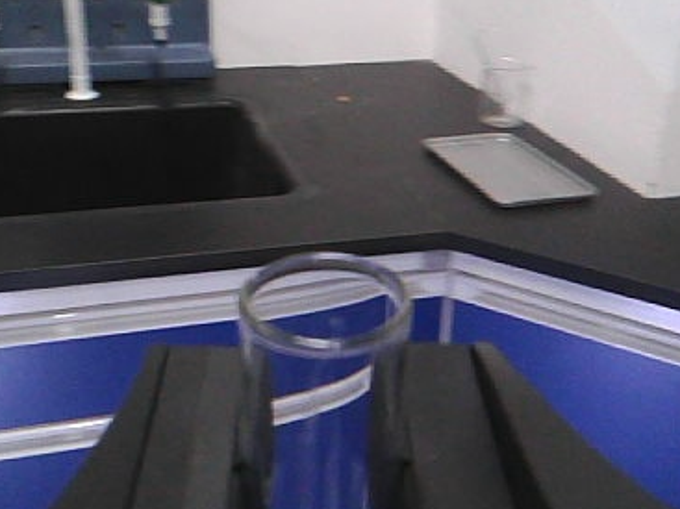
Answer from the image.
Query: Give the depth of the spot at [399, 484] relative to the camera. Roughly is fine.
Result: Looking through the camera, the spot at [399, 484] is about 9cm away.
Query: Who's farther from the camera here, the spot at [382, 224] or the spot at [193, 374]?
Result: Of the two, the spot at [382, 224] and the spot at [193, 374], the farther is the spot at [382, 224].
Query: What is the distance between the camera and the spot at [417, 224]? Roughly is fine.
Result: The distance between the lens and the spot at [417, 224] is 108cm.
